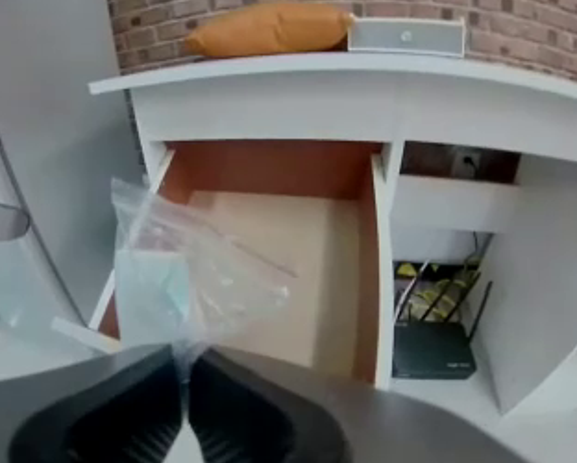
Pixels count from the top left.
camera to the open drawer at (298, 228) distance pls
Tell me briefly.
The depth is 42.9 centimeters.
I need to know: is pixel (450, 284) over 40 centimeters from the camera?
Yes
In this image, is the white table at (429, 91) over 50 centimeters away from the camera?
No
